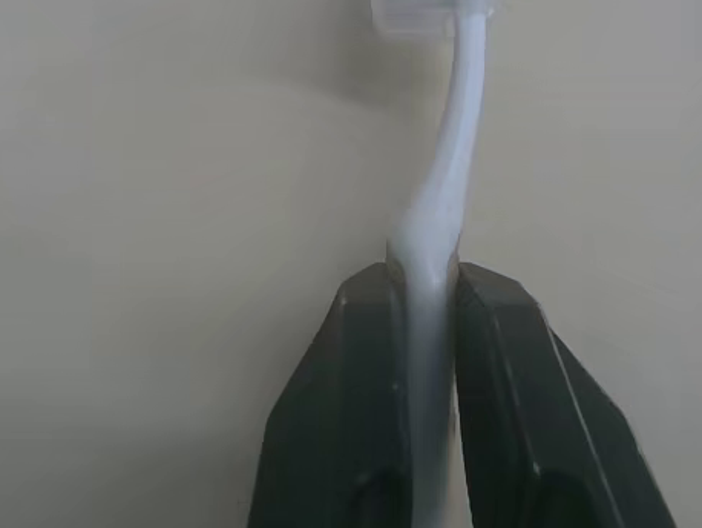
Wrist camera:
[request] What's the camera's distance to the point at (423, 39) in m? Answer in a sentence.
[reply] The point at (423, 39) lies at roughly 0.115 meters from the camera.
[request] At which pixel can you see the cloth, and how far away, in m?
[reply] The camera can't see the cloth from here.
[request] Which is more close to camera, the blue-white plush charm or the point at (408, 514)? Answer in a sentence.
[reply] I can't see the blue-white plush charm here.
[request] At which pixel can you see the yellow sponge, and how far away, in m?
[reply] I can't find the yellow sponge in this picture.
